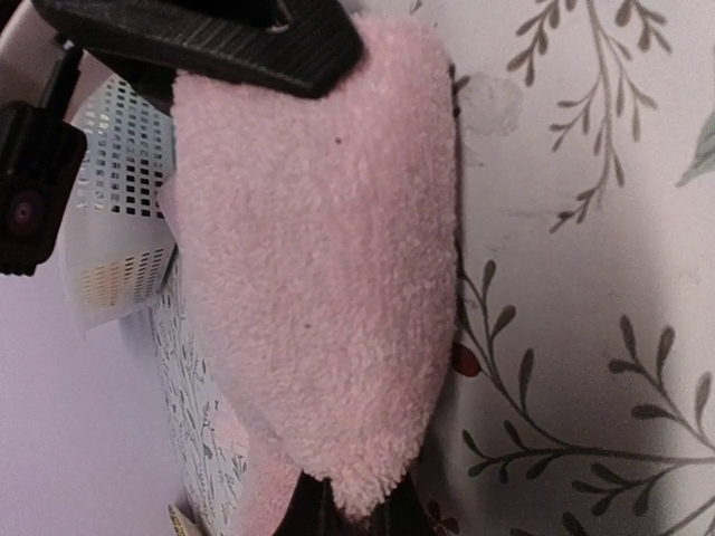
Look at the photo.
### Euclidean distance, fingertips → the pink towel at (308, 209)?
Approximately 67mm

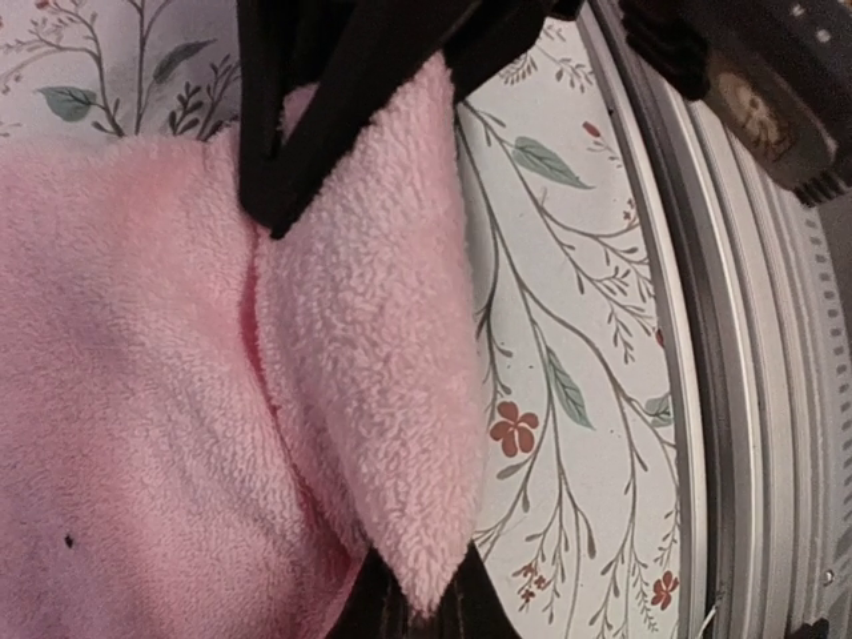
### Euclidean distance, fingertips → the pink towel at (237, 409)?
Approximately 52mm

